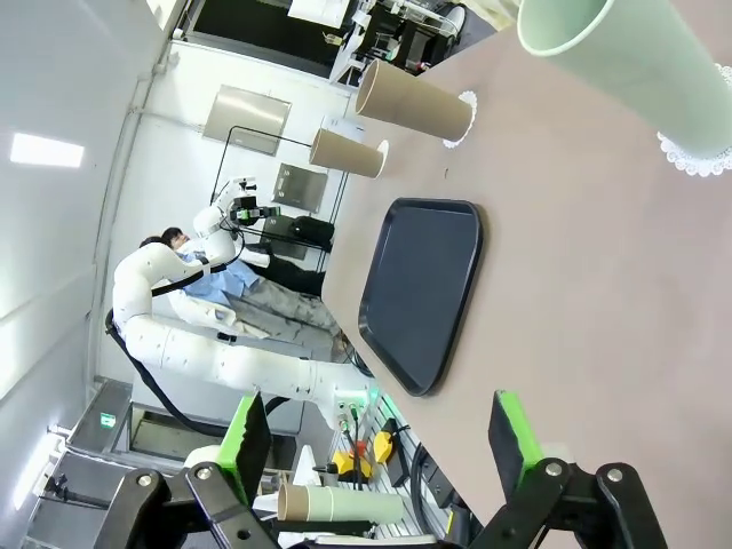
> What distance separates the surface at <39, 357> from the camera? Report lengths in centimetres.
273.7 cm
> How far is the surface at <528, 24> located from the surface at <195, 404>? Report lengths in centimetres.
481.7 cm
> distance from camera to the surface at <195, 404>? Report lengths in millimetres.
4299 mm
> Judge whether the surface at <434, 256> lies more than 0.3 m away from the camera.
Yep
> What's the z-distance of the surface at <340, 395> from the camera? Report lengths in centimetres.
102.3 cm
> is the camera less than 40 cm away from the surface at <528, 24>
Yep
